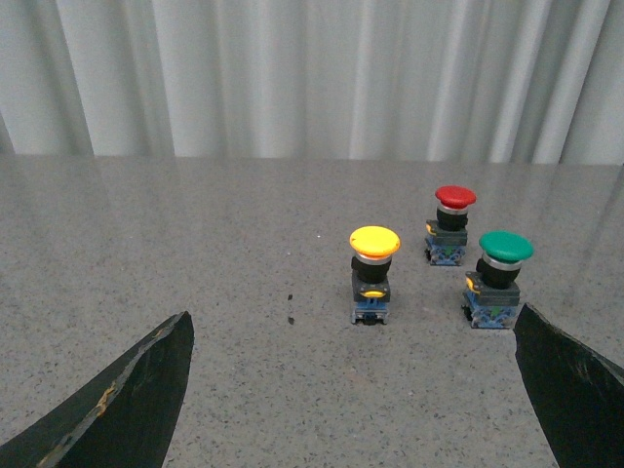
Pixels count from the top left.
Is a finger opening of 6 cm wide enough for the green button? Yes
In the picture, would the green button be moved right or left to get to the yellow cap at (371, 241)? left
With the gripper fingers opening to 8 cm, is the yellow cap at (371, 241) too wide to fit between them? No
